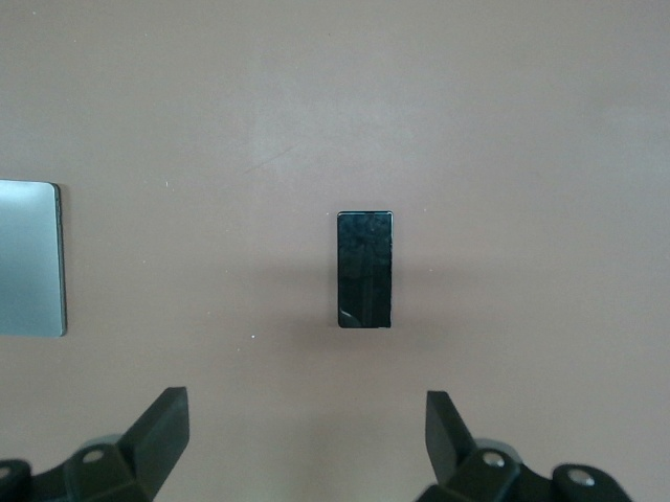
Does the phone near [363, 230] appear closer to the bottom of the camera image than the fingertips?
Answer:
No.
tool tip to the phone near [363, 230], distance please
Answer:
About 37.6 centimetres.
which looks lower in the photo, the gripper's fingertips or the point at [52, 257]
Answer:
The gripper's fingertips.
